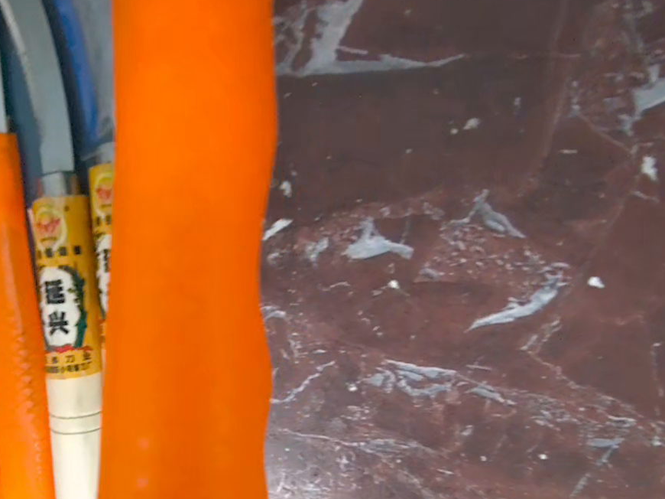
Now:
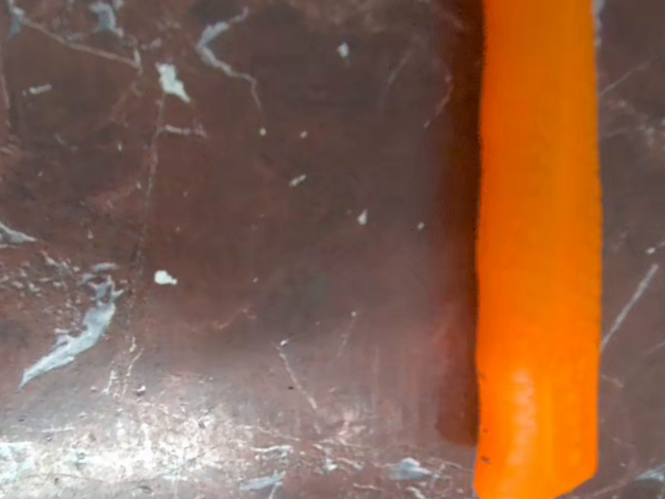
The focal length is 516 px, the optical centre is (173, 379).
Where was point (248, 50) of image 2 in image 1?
out of view
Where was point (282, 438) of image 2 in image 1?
[630, 413]
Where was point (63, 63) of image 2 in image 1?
[589, 141]
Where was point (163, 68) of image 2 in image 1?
[647, 158]
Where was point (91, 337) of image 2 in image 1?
[531, 308]
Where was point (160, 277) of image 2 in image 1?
[593, 281]
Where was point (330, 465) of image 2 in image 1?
[656, 441]
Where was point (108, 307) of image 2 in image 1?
[551, 291]
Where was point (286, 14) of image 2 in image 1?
out of view
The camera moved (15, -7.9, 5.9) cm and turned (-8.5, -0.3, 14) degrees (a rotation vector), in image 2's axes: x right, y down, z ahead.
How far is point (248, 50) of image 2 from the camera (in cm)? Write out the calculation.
Same point in image 1: out of view, so can't triangulate
Estimated depth ≈ 11.0 cm
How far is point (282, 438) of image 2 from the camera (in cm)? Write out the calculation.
Same point in image 1: (630, 413)
Lens distortion: small
Corrected for the turn = (630, 413) rotated by (8.5, 0.3, -14) degrees = (628, 222)
Shift in x = 628 − 282 = 346 px
Pixels from centre = 628 − 173 = 455 px
Depth = (focal length × move right − pixels from centre × move ahead) ÷ shift = (516 × 15 − 455 × 5.9) ÷ 346 = (7740 − 2684.5) ÷ 346 = 5055.5 ÷ 346 = 14.6 cm
